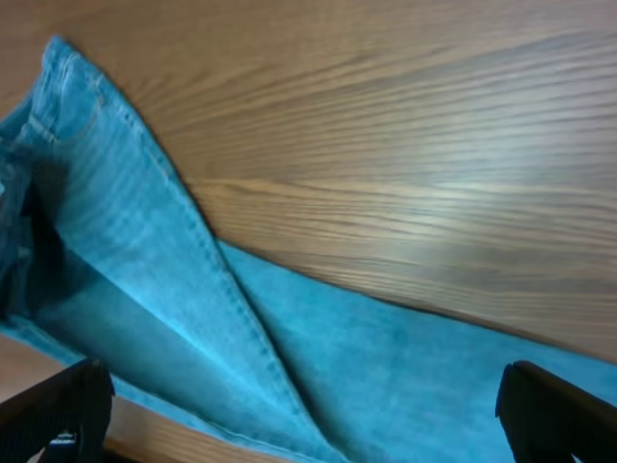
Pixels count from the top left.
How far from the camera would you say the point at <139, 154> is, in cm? 48.9 cm
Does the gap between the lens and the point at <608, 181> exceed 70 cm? No
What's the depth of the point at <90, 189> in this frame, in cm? 52.5 cm
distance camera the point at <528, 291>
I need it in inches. 13.7 in
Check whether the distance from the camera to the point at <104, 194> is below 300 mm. No
